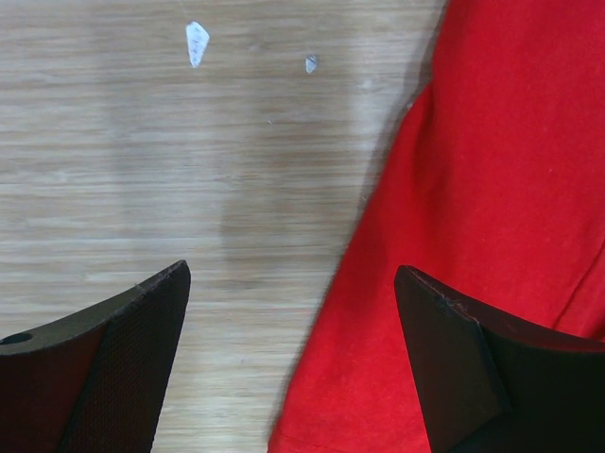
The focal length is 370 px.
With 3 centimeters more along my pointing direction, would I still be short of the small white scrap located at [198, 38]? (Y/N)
Y.
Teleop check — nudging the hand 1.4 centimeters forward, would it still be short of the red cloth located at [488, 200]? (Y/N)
Y.
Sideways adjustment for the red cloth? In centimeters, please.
8.6 centimeters to the right.
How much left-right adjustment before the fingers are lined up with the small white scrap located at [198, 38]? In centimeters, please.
3.8 centimeters to the left.
